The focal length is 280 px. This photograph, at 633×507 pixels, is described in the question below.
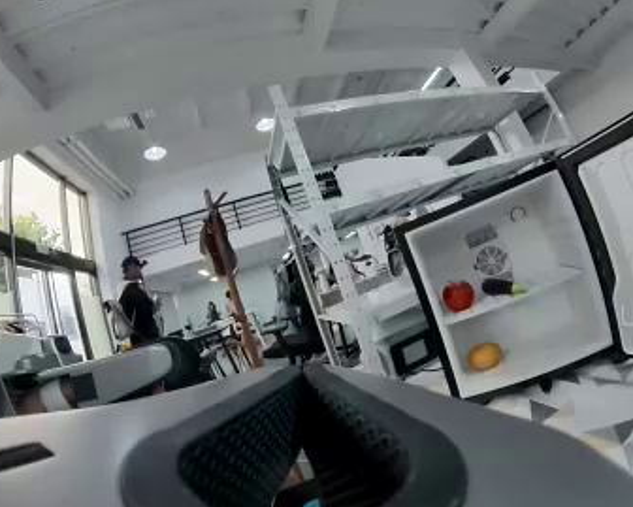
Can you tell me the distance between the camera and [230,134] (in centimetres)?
556.6

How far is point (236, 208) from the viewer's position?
6415 millimetres

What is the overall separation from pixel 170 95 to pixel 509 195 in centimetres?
189.0

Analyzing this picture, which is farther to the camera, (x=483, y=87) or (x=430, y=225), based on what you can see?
(x=483, y=87)

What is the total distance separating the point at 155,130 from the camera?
467.7cm

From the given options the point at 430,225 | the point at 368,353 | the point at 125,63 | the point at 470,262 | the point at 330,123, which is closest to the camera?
the point at 430,225

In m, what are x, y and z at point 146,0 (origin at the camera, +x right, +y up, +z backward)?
(-0.922, 1.348, -1.043)

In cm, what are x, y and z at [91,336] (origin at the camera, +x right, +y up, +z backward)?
(-406.7, -160.9, -432.2)

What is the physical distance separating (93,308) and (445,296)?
617.5 cm

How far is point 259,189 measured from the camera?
649.0 centimetres

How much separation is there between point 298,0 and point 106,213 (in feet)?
20.523

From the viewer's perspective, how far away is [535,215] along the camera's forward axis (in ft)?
2.239

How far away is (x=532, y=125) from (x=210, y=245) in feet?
16.647

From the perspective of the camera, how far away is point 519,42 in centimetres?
231.7

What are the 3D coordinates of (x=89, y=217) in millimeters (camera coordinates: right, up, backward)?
(-4982, 688, -5198)

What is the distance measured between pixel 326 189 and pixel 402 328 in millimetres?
6079

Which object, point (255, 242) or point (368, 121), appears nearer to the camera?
point (368, 121)

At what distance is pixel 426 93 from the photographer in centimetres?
120.8

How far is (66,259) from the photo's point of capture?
13.469 feet

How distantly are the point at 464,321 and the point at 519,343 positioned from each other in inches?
6.31

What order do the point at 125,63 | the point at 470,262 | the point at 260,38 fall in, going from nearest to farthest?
the point at 470,262 → the point at 125,63 → the point at 260,38

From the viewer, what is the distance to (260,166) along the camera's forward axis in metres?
6.394

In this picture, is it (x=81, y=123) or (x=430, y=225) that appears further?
(x=81, y=123)
